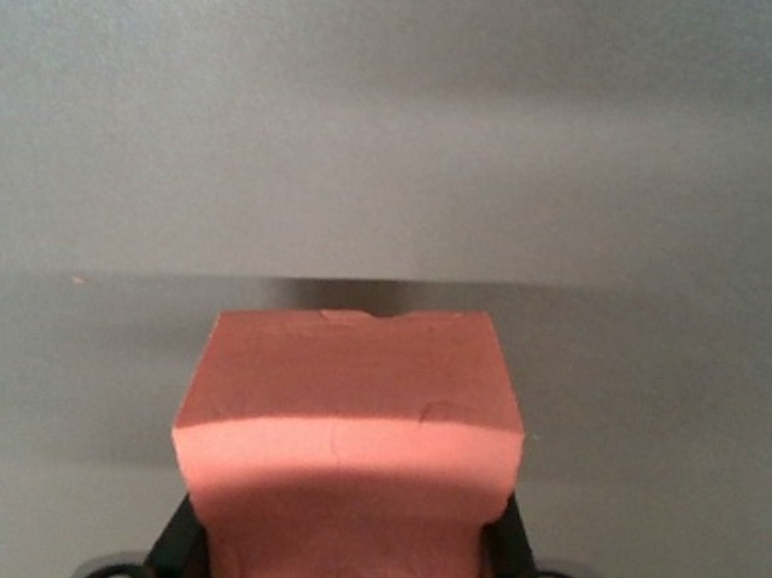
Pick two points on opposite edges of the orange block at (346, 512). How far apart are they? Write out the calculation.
True size ≈ 5.4 cm
Opposite edges: (197, 512), (500, 512)
Apparent size = 500 - 197 = 303 px
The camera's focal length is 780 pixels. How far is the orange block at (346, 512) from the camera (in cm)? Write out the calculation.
Depth = focal length * true size / apparent size = 780 * 5.4 / 303 = 13.9 cm
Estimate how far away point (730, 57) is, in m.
0.187
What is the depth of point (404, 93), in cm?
19.3
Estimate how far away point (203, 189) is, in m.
0.203
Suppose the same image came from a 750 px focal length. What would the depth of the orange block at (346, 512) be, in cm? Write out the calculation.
Depth = focal length * true size / apparent size = 750 * 5.4 / 303 = 13.4 cm
